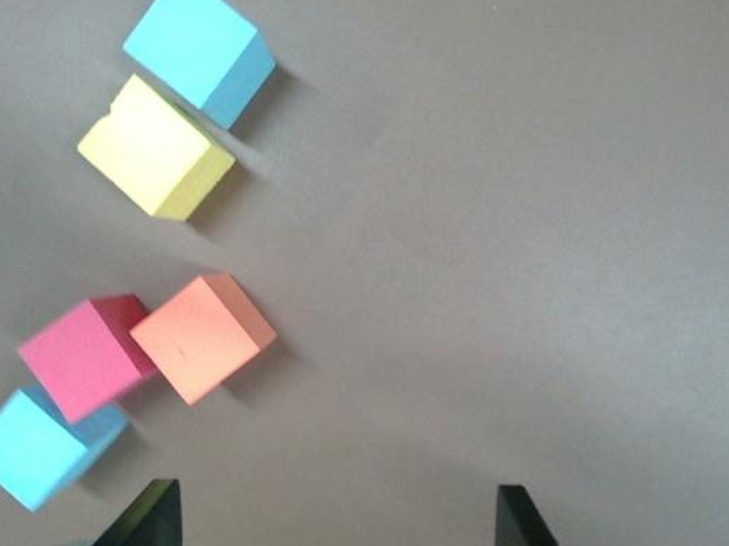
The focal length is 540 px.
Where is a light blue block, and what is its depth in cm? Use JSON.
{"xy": [191, 39], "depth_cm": 32.0}
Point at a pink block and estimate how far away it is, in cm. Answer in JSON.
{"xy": [86, 359], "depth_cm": 34.6}
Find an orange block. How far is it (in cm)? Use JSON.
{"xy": [207, 331], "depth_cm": 34.0}
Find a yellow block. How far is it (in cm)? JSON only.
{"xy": [148, 147], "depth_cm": 32.9}
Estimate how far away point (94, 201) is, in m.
0.391
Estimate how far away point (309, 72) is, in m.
0.380
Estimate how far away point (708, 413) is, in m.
0.408
